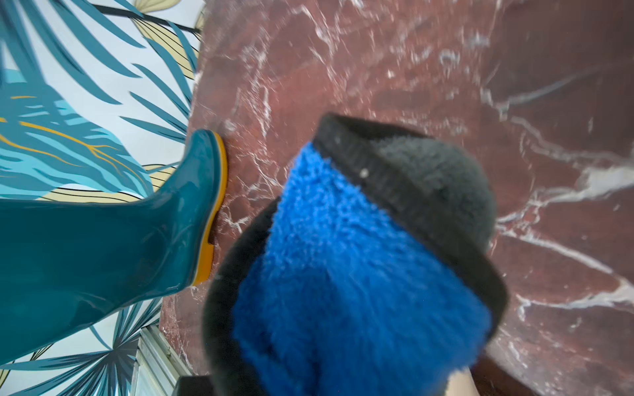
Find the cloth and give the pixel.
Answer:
(360, 257)

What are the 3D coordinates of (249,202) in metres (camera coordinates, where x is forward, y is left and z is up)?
(0.330, 0.092, -0.010)

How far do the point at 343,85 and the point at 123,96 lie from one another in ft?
1.411

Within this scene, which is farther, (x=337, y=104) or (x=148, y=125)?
(x=148, y=125)

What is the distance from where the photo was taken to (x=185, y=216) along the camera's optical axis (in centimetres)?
32.9

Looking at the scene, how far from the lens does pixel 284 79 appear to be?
0.988ft

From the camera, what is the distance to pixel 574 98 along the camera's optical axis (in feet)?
0.489

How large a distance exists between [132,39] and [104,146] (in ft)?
0.638

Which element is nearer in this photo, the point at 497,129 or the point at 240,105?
the point at 497,129

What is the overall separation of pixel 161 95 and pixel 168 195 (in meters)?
0.269

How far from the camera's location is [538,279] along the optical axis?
0.155 metres

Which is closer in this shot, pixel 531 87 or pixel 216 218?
pixel 531 87

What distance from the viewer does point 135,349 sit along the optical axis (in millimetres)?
523

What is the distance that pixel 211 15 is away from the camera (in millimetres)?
416

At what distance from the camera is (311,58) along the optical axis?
0.277 meters

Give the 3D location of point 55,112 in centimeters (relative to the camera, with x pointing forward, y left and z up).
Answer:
(35.5, 40.9, 12.3)

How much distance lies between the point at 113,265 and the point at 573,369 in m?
0.427

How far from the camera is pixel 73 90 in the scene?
0.367 meters
